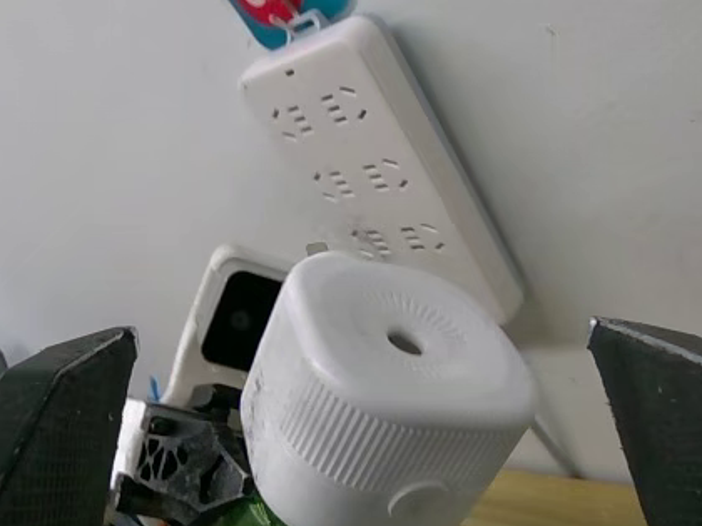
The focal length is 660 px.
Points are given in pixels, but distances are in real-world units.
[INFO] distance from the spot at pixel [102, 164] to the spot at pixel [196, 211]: 101 mm.
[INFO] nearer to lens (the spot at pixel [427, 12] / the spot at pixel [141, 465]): The spot at pixel [141, 465].
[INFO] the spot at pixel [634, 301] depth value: 345 mm.
